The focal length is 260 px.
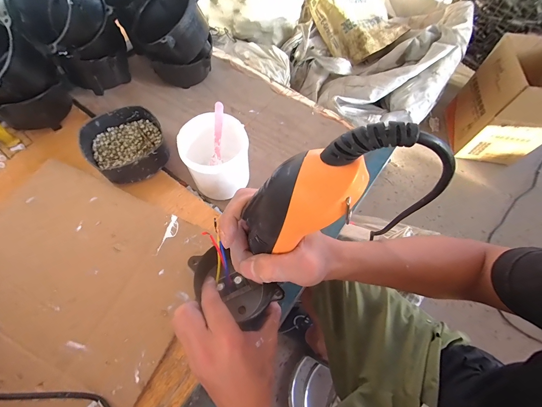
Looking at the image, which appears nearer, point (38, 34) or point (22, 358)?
point (22, 358)

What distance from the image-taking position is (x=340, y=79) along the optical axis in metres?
1.30

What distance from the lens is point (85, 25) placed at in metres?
0.40

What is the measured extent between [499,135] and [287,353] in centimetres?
156.8

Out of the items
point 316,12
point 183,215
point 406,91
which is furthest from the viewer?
point 316,12

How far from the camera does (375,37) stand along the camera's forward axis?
130.7 centimetres

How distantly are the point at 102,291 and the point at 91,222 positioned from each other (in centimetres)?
11.0

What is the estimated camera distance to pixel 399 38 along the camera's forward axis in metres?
1.36

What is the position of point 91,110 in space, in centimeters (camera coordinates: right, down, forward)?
(-35.4, -18.3, 50.6)

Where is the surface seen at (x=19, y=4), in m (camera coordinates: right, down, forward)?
(-0.397, -0.314, 0.404)

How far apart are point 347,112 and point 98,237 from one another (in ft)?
3.68

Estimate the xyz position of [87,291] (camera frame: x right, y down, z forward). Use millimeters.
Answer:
(-243, 117, 339)

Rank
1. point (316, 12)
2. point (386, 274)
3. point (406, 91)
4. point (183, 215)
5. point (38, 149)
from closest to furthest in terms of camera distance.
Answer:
point (386, 274)
point (183, 215)
point (38, 149)
point (406, 91)
point (316, 12)

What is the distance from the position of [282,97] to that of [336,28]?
1084mm

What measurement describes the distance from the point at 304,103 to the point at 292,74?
41.92 inches

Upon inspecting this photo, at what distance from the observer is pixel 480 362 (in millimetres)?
440

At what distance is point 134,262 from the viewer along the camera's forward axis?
1.180ft

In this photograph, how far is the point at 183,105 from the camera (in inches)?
20.64

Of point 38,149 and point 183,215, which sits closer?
point 183,215

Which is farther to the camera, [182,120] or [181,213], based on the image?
[182,120]

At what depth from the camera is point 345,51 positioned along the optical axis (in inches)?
53.89

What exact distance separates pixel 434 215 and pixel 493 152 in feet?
1.91

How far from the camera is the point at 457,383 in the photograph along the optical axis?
1.365 ft
